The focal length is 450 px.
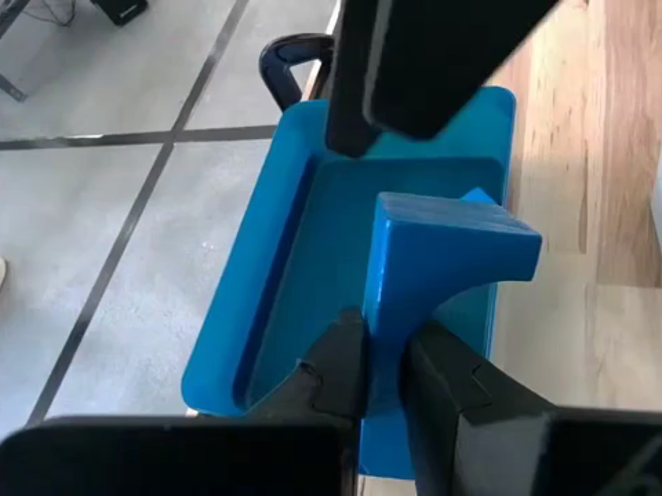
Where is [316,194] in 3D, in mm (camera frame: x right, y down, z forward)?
(-13, -48, 406)

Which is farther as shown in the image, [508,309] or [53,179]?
[53,179]

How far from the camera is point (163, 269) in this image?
161.6 cm

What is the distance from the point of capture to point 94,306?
5.414 ft

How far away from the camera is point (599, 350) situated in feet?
0.88

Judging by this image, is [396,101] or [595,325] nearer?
[396,101]

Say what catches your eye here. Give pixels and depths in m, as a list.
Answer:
- blue block (450, 255): 0.087 m

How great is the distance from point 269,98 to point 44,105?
161.8cm

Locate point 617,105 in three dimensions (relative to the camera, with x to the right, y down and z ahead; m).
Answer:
(0.224, -0.112, 0.343)

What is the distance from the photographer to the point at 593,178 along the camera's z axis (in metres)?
0.32

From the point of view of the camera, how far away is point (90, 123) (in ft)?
7.68

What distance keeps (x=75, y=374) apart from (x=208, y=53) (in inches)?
63.00

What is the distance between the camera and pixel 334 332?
0.09 metres

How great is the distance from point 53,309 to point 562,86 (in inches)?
74.48

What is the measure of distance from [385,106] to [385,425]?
0.07m

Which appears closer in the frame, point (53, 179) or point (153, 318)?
point (153, 318)

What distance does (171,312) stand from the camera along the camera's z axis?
4.920 feet

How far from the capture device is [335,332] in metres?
0.09
